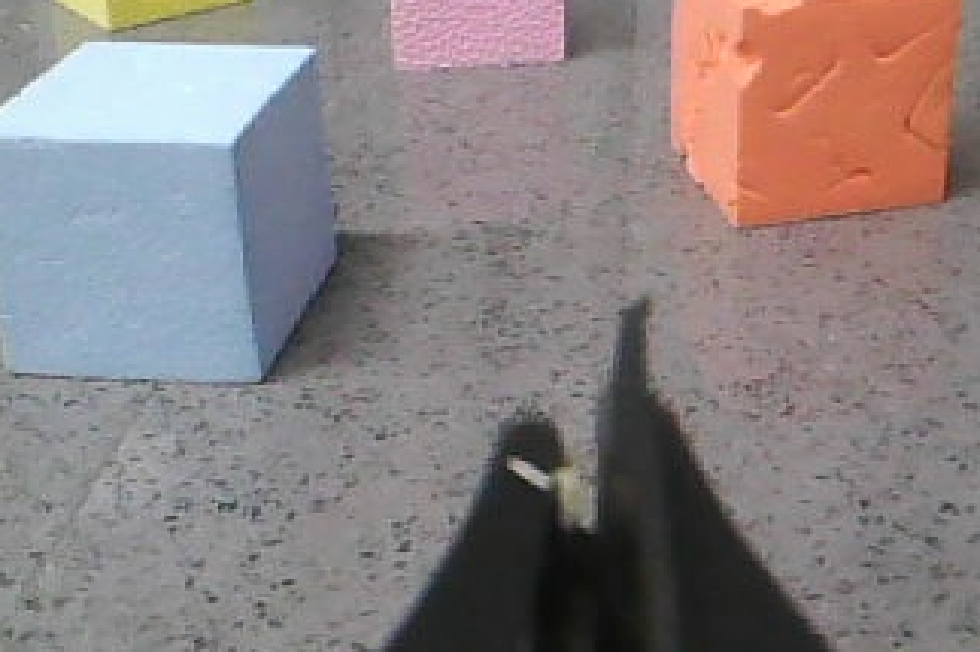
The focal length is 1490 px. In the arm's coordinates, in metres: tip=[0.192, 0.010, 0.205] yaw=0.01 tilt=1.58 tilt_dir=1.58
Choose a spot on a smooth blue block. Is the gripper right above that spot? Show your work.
Smooth blue block: pixel (156, 204)
Spot straight below the gripper: below the image
Gap right in the image: about -0.095 m
Gap up in the image: about 0.193 m
Image right, in the arm's axes = (cos(yaw), sin(yaw)) = (cos(0.01), sin(0.01)) = (1.000, 0.010)
Image up, in the arm's axes = (-sin(yaw), cos(yaw)) = (-0.010, 1.000)
Move = gap right * image right + gap up * image up = -0.095 * (1.000, 0.010) + 0.193 * (-0.010, 1.000) = (-0.097, 0.192) m
Goal = tip + move = (0.192, 0.010) + (-0.097, 0.192) = (0.095, 0.202) m
Distance to move = sqrt((-0.097)^2 + 0.192^2) = 0.215 m
Lined up (within 0.02 m)? 0.215 >= 0.02, so no
